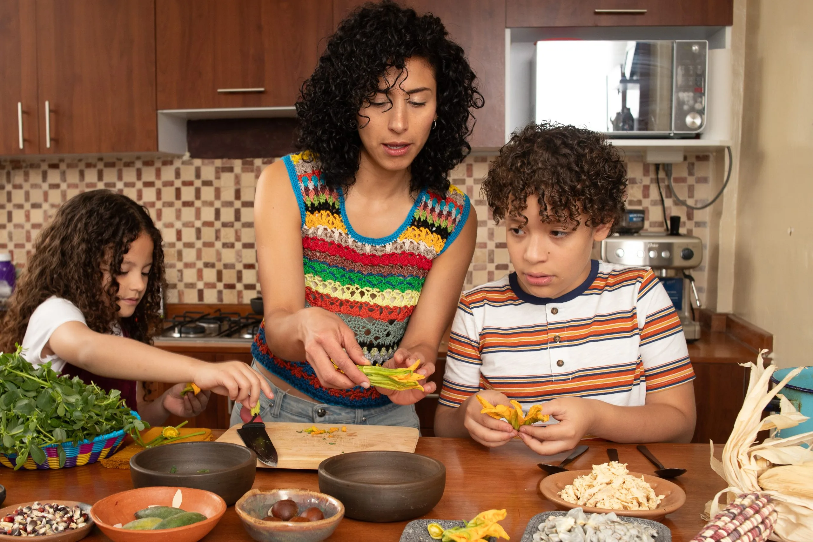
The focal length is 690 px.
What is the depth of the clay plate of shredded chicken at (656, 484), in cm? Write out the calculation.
Opposite edges: (539, 483), (685, 500)
Actual size across the view ≈ 20.9 cm
Size in pixels = √((685 - 539)² + (500 - 483)²) = 147 px
Distance from the camera = focal length · actual size / size in pixels = 690 · 20.9 / 147 = 98.1 cm
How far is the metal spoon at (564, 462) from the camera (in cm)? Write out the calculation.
Opposite edges: (541, 469), (588, 447)
Actual size across the view ≈ 9.0 cm
Size in pixels = √((588 - 541)² + (469 - 447)²) = 52 px
Distance from the camera = focal length · actual size / size in pixels = 690 · 9.0 / 52 = 119.4 cm
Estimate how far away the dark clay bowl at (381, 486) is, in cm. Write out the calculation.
Opposite edges: (318, 484), (445, 484)
Actual size across the view ≈ 17.4 cm
Size in pixels = 445 - 318 = 127 px
Distance from the camera = focal length · actual size / size in pixels = 690 · 17.4 / 127 = 94.5 cm
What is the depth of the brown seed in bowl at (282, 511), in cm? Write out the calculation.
Opposite edges: (270, 511), (298, 511)
Actual size across the view ≈ 3.7 cm
Size in pixels = 298 - 270 = 28 px
Distance from the camera = focal length · actual size / size in pixels = 690 · 3.7 / 28 = 91.2 cm
